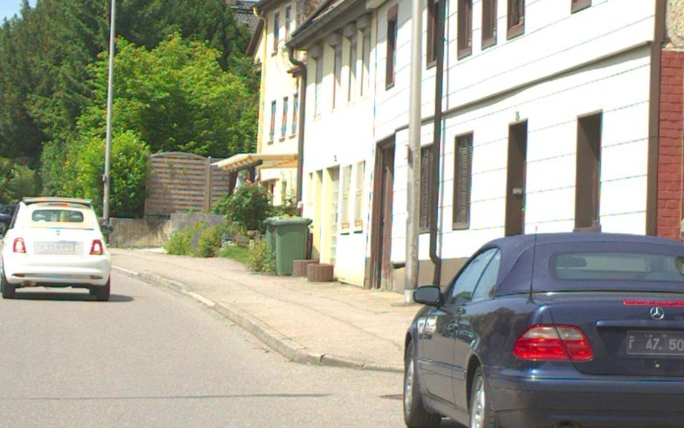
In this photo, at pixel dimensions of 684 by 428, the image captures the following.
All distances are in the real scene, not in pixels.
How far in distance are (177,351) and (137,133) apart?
5343 cm

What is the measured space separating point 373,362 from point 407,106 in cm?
1652

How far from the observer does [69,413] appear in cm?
1771

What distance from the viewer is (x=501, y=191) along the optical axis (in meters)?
32.1

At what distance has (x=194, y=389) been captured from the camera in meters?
20.3

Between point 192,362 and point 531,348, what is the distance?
9954 mm

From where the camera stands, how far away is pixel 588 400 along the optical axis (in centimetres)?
1392

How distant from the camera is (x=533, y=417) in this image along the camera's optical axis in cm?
1429

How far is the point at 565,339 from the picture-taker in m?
13.9

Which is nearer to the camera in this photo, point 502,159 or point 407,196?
point 502,159

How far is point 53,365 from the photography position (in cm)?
2275

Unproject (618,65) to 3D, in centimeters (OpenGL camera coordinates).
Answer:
(289, 154, -2670)

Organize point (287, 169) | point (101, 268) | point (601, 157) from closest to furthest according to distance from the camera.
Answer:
point (601, 157) < point (101, 268) < point (287, 169)

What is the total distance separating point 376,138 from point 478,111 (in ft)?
32.3

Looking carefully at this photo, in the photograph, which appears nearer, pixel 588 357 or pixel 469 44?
pixel 588 357

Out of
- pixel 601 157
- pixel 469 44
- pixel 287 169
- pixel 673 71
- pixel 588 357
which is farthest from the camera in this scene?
pixel 287 169

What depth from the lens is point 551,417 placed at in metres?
14.1

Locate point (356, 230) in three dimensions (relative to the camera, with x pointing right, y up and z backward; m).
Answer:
(0.28, -0.30, -46.70)

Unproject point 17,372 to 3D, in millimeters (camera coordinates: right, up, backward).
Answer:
(-2783, -1354, -21703)

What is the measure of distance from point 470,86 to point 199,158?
141 ft

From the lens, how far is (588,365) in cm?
1391

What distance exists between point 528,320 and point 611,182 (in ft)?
44.2

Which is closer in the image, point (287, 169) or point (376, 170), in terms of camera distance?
point (376, 170)
